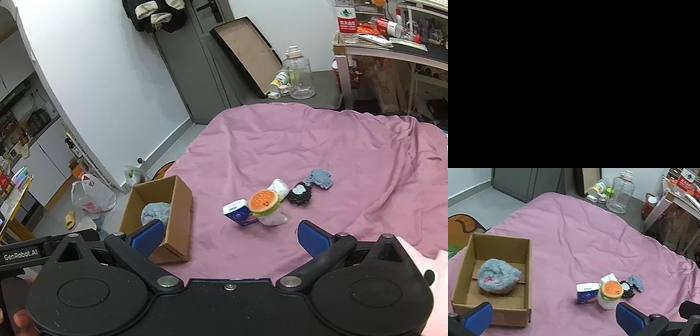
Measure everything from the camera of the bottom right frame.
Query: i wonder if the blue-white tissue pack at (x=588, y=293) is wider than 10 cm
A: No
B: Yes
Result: A
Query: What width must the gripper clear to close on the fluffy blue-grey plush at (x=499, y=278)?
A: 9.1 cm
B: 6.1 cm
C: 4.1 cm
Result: A
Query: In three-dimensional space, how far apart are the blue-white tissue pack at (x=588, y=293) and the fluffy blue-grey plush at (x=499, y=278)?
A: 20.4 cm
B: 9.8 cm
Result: A
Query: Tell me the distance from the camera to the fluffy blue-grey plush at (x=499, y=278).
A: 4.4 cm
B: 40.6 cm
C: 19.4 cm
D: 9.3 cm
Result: B
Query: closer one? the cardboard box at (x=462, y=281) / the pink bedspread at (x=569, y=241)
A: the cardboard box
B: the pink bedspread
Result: A
